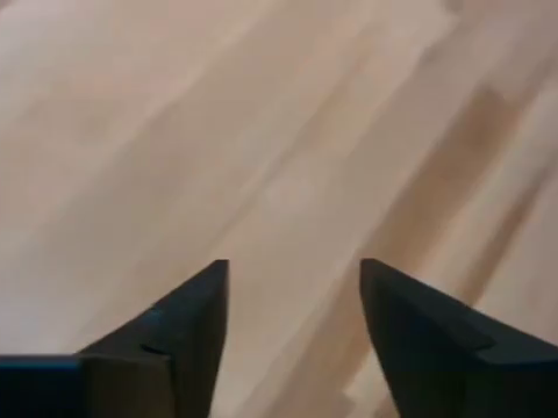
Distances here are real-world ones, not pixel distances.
(1) Any idea how far pixel (x=469, y=226) is from pixel (x=69, y=91)?
Solution: They're about 9.7 inches apart.
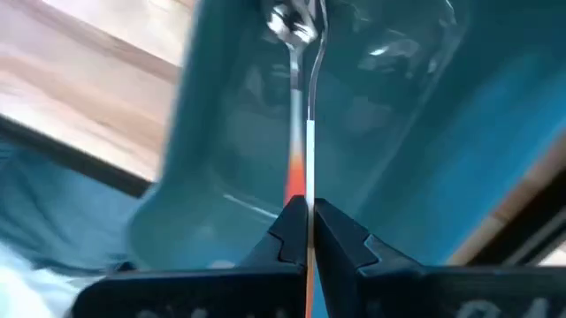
(2) Any idea how far pixel (x=516, y=40) is from pixel (x=387, y=67)?
Solution: They're about 2.6 inches apart.
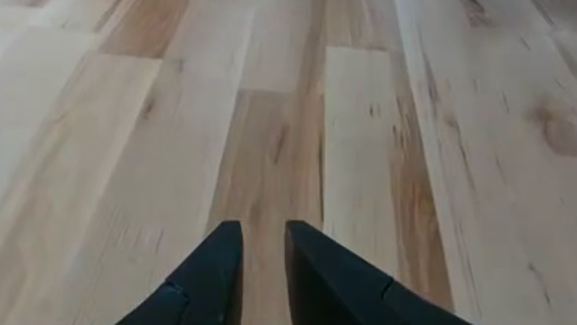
(3) Any idea how far pixel (x=313, y=11) is from pixel (x=378, y=309)?
Solution: They're about 10.5 inches apart.
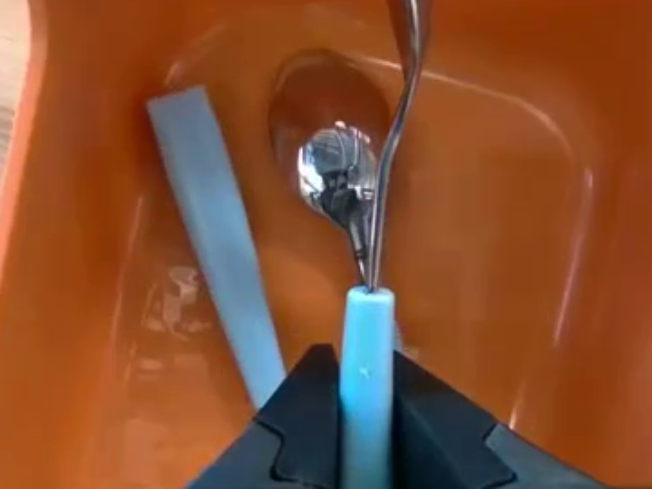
(4) Any idea how far pixel (x=359, y=38) is from pixel (x=408, y=326)?
Solution: They're about 3.0 inches apart.
